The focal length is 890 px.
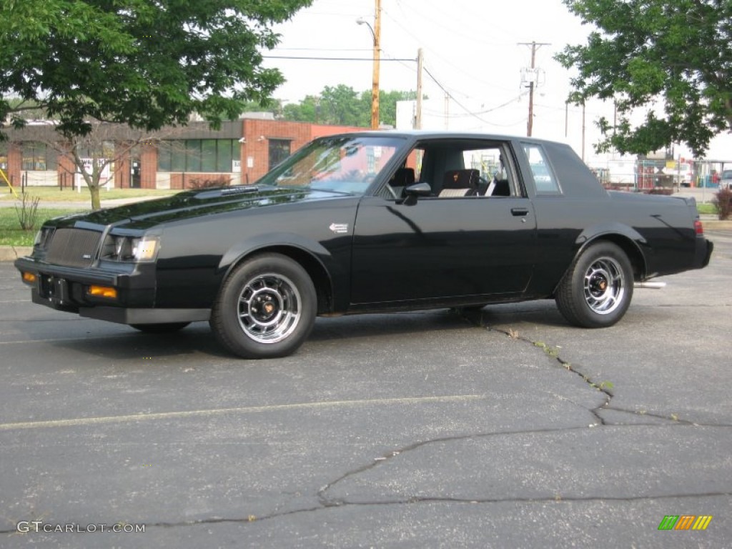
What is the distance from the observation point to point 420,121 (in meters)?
36.8

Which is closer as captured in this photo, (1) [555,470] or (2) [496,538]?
(2) [496,538]

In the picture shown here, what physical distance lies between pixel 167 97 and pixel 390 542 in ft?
43.5

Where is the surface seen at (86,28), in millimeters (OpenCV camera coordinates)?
(-4196, -3692, 13383)

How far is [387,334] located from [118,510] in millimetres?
4184

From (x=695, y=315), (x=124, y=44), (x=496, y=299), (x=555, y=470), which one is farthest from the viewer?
(x=124, y=44)

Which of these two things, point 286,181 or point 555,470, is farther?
point 286,181

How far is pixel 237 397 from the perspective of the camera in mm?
5293

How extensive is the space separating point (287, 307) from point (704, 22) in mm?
23877

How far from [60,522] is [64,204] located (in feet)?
101

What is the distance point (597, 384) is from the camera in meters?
5.80

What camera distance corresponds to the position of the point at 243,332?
616 centimetres

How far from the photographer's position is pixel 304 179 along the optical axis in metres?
7.27

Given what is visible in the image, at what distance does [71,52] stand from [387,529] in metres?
13.1

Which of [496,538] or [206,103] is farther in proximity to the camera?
[206,103]

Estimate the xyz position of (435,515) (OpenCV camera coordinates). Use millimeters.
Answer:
(279, 964, 3578)

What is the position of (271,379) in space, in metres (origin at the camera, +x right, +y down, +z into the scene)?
(-0.61, 0.68, 5.77)

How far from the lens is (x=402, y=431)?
469 cm

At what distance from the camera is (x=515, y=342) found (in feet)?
23.7

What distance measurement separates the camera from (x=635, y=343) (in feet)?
23.9

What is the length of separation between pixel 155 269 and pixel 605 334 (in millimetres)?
3960

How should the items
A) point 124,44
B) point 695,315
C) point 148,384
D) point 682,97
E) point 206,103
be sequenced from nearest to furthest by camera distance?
point 148,384, point 695,315, point 124,44, point 206,103, point 682,97

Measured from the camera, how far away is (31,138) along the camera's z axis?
3897cm
